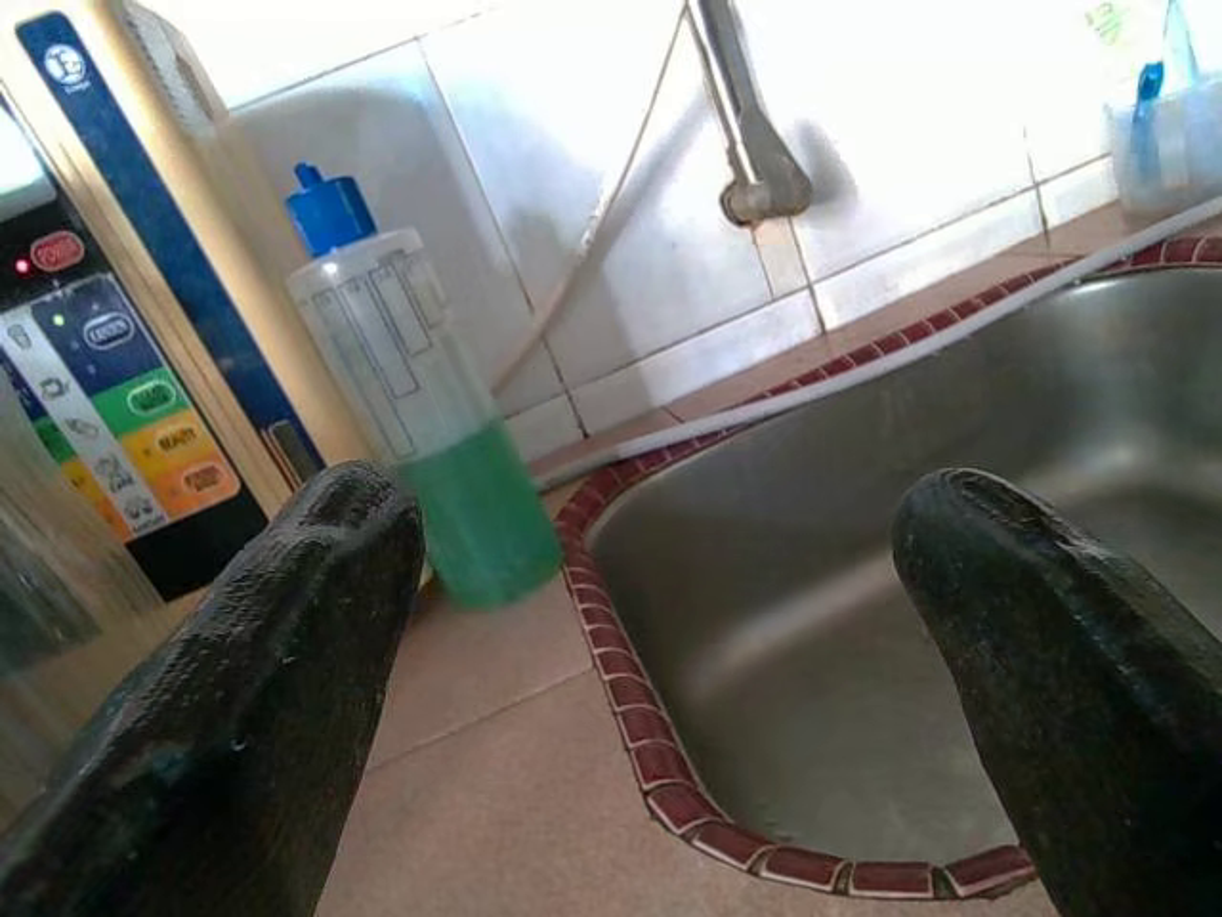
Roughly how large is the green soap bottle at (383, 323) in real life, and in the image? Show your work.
Actual span ≈ 21.6 cm
Endpoints: (304, 164), (520, 596)
Apparent span = √((520 − 304)² + (596 − 164)²) = 483 px
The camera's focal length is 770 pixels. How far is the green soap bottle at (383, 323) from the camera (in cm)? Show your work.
Distance from the camera = focal length × actual span ÷ apparent span = 770 × 21.6 ÷ 483 = 34.4 cm
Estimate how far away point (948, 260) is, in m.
0.58
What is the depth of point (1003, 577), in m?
0.08
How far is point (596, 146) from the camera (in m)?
0.51
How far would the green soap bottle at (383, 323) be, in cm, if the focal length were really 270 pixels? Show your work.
Distance from the camera = focal length × actual span ÷ apparent span = 270 × 21.6 ÷ 483 = 12.1 cm
